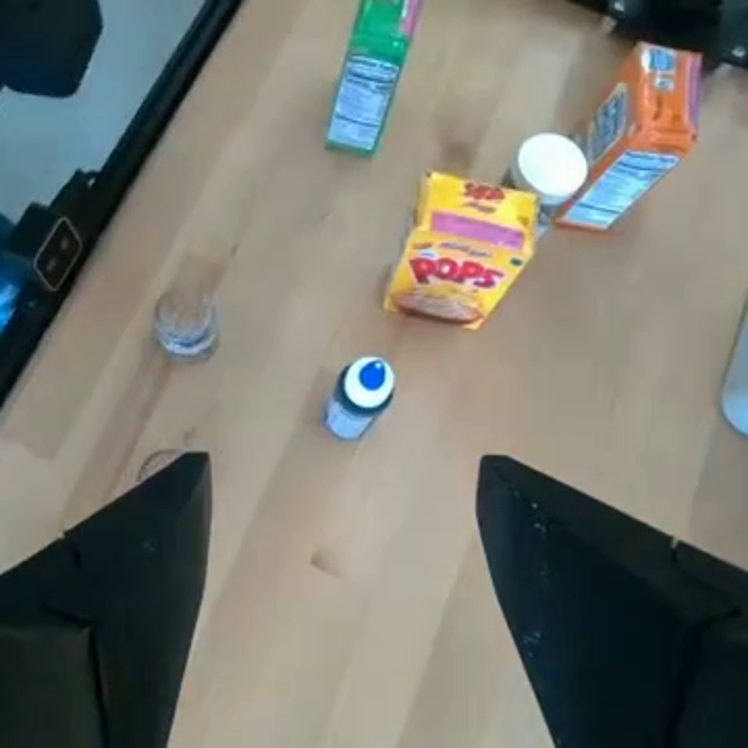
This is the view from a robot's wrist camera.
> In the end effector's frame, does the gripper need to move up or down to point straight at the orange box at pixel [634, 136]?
up
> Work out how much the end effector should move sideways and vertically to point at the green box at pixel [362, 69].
3.9 centimeters right; 8.6 centimeters up
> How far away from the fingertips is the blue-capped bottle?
27.8 centimeters
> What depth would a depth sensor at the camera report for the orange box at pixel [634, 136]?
42.5 centimeters
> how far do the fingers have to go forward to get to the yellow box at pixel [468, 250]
30.9 centimeters
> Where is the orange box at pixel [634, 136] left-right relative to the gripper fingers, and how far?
20.9 centimeters right
